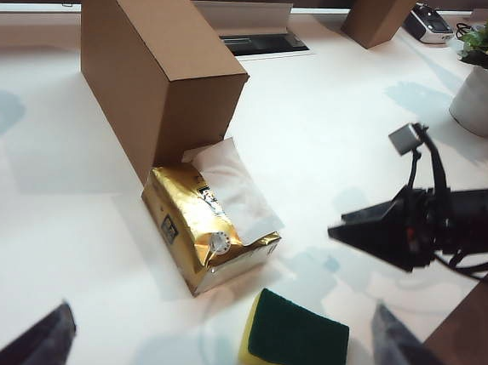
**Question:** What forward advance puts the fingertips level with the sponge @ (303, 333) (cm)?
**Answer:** 19.5 cm

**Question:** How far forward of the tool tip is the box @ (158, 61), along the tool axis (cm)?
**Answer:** 29.6 cm

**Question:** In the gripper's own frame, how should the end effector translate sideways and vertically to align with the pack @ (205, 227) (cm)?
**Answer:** Left 4.8 cm, down 16.8 cm

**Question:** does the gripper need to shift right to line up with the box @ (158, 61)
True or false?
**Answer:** False

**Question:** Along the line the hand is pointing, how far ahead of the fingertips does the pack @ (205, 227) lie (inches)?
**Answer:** 9.7 in

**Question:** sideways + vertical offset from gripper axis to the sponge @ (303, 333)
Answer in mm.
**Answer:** Right 52 mm, down 259 mm

